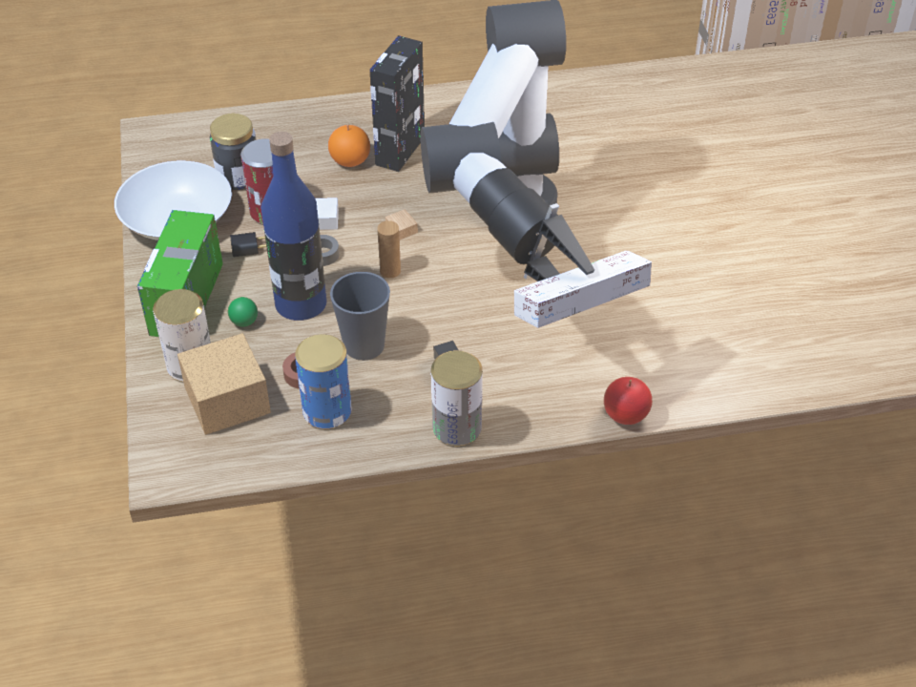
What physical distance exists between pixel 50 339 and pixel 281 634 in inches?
35.38

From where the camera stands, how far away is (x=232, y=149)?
2.123m

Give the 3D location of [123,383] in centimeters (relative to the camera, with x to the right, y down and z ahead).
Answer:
(-68.2, 8.1, 281.1)

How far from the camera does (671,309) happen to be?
2.002 meters

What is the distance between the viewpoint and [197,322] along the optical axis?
1.838m

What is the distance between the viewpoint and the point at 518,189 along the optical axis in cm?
179.8

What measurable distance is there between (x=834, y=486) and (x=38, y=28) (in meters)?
2.394

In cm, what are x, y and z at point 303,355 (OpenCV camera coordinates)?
(-19.8, 1.5, 177.6)

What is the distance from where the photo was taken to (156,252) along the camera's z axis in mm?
1942

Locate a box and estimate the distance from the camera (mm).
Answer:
(581, 289), 1713 mm

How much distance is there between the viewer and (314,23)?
12.119 feet

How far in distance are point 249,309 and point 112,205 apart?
1.360 metres

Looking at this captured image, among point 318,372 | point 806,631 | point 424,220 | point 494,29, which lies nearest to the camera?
point 318,372

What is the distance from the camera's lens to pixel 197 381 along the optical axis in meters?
1.817

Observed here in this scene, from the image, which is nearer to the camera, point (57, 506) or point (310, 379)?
point (310, 379)

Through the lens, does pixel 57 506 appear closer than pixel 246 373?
No

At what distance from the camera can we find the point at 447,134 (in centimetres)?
184.1

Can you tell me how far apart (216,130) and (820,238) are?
941 millimetres
